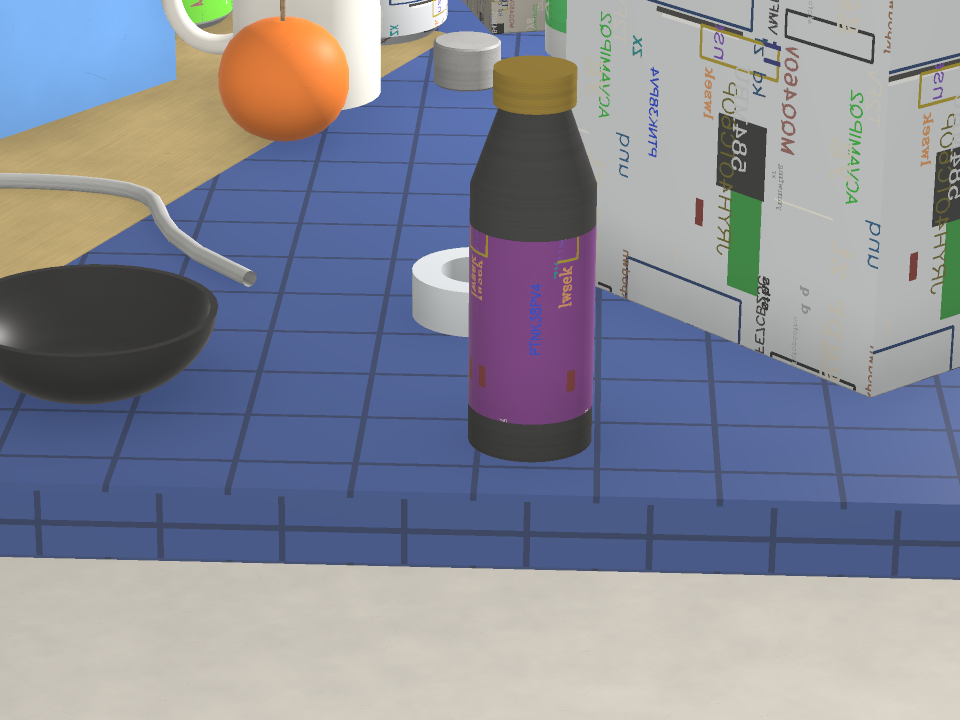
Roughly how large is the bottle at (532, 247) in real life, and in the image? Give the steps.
Real size ≈ 14.8 cm
Edge pixels: (530, 461), (534, 55)
Size in pixels = √((534 - 530)² + (461 - 55)²) = 406 px
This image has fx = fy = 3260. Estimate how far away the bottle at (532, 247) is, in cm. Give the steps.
Depth = focal length × real size / size in pixels = 3260 × 14.8 / 406 = 118.8 cm
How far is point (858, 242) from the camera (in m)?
1.235
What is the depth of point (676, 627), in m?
2.836
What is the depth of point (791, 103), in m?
1.245
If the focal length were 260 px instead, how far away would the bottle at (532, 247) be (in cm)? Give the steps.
Depth = focal length × real size / size in pixels = 260 × 14.8 / 406 = 9.5 cm
